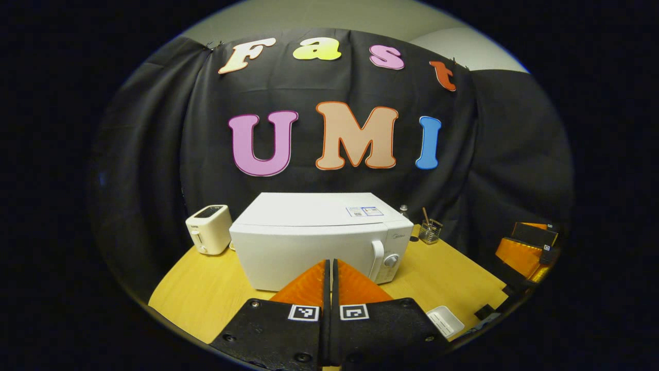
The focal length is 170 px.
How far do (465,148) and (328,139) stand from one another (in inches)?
32.02

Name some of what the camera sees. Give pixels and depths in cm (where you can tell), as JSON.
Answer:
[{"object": "door handle", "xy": [376, 258], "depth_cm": 30.5}, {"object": "wooden worktop", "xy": [206, 293]}, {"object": "white microwave oven", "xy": [319, 236], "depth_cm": 29.5}]

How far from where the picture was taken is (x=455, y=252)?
484 millimetres

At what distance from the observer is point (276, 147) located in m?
0.608

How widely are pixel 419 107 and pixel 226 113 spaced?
89.3 cm

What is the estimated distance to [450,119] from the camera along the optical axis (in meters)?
0.650

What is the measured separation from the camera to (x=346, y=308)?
0.212 feet

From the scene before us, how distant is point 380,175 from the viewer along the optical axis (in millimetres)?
688

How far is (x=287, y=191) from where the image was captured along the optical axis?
0.662 meters

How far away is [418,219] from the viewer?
767 millimetres

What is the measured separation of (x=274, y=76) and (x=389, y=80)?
52.2 centimetres

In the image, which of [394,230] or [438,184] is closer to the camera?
[394,230]

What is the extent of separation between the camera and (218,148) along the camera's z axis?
0.577 m

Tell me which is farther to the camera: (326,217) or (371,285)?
(326,217)

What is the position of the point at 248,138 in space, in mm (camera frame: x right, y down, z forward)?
(-330, -236, 587)

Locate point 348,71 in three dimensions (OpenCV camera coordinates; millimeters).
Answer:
(82, -592, 545)

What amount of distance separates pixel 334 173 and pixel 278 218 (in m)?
0.378

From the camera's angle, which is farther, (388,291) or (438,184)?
(438,184)
